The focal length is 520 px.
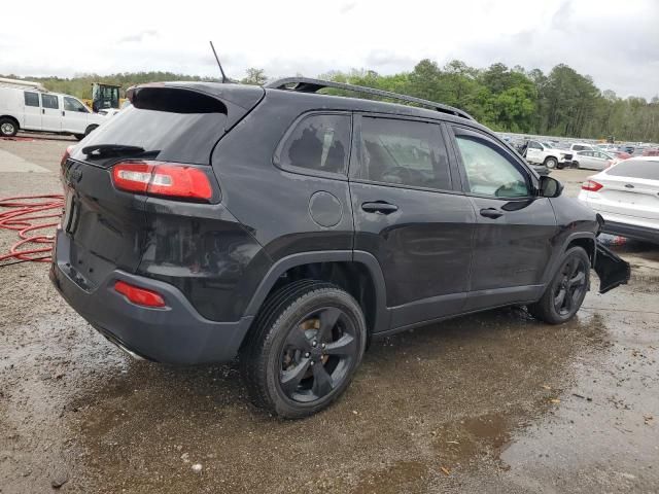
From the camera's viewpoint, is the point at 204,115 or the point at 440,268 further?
the point at 440,268

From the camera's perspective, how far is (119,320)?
96.5 inches

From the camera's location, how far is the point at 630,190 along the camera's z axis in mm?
7480

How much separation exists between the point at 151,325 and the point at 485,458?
1.81 meters

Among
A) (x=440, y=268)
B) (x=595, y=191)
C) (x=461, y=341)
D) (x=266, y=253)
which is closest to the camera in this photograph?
(x=266, y=253)

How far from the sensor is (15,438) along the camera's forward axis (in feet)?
8.46

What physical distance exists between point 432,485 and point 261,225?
58.2 inches

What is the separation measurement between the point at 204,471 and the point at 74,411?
90 centimetres

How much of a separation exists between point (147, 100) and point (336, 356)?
1776 mm

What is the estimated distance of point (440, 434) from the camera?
2.90 m

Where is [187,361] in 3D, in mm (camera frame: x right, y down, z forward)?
(-676, 549, 2506)

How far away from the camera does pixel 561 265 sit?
4.51 metres

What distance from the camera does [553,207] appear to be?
4.29m

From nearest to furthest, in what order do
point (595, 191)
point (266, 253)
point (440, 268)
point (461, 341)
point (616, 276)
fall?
1. point (266, 253)
2. point (440, 268)
3. point (461, 341)
4. point (616, 276)
5. point (595, 191)

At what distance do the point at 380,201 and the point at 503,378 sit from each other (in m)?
1.62

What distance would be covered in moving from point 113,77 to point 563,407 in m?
78.5

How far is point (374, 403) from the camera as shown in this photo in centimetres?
315

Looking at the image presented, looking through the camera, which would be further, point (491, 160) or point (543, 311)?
point (543, 311)

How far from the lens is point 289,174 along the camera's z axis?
105 inches

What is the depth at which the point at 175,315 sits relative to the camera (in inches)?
94.0

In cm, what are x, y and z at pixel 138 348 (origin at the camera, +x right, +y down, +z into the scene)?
(-89, 48, 246)

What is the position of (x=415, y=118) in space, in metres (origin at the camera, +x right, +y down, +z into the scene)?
(0.55, -0.82, 3.37)

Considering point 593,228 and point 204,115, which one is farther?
point 593,228
